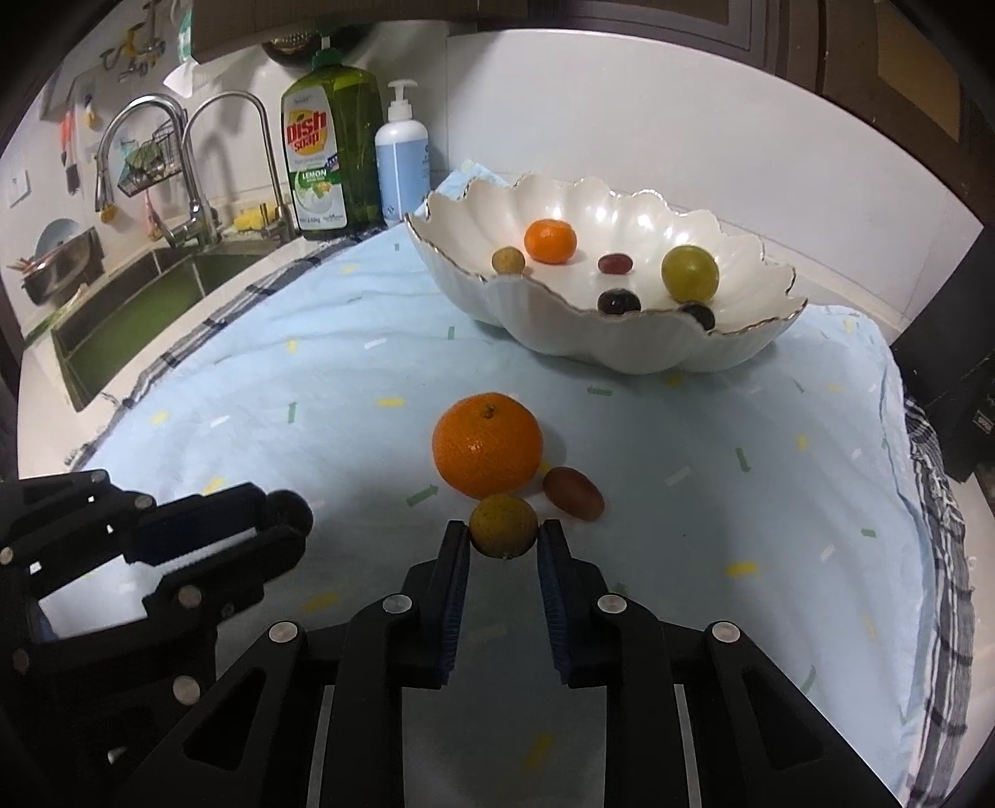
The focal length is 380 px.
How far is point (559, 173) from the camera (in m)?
0.350
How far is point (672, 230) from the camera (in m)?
0.305
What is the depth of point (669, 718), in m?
0.045
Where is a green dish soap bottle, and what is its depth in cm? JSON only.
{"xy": [330, 162], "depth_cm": 31.2}
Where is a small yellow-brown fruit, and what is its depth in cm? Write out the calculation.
Position in the image: (502, 526)
Endpoints: (468, 520), (537, 532)
Apparent span = √((537 - 468)² + (532 - 520)²) = 70 px
Actual span ≈ 2.2 cm
Depth = focal length · actual span / apparent span = 380 · 2.2 / 70 = 11.9 cm
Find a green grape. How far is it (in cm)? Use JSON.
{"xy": [689, 272], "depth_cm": 24.7}
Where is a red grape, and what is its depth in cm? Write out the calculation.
Position in the image: (574, 493)
Endpoints: (549, 470), (598, 518)
Apparent span = √((598 - 549)² + (518 - 470)²) = 69 px
Actual span ≈ 2.9 cm
Depth = focal length · actual span / apparent span = 380 · 2.9 / 69 = 16.0 cm
